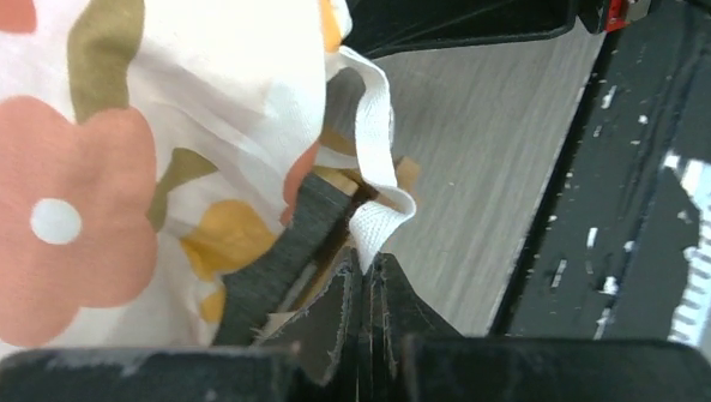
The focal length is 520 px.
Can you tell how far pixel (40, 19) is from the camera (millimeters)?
About 124 mm

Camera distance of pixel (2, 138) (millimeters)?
About 126 mm

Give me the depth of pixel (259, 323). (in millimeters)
About 285 mm

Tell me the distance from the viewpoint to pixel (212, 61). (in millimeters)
About 127 mm

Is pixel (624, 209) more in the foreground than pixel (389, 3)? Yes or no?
No

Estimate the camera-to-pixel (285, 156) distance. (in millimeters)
About 141 mm

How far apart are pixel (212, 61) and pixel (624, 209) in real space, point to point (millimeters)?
About 302 mm

